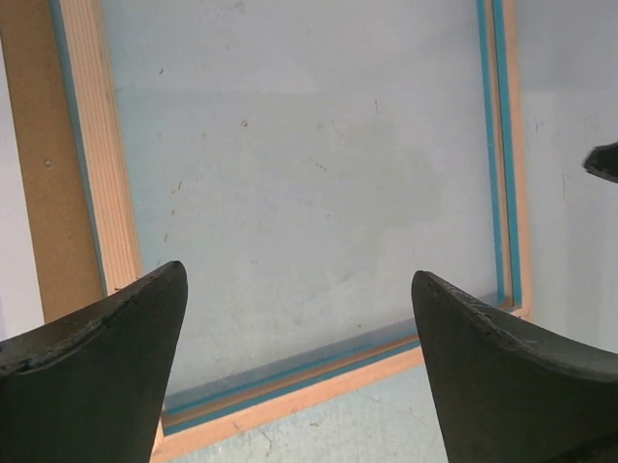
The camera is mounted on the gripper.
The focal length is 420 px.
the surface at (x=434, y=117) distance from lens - 33.4 cm.
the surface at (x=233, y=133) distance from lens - 25.7 cm.
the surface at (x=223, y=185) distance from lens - 25.5 cm.
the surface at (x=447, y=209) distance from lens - 34.5 cm.
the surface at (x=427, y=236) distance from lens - 33.6 cm.
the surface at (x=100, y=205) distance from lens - 20.9 cm.
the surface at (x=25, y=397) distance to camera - 6.5 cm.
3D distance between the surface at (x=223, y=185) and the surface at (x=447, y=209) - 18.9 cm.
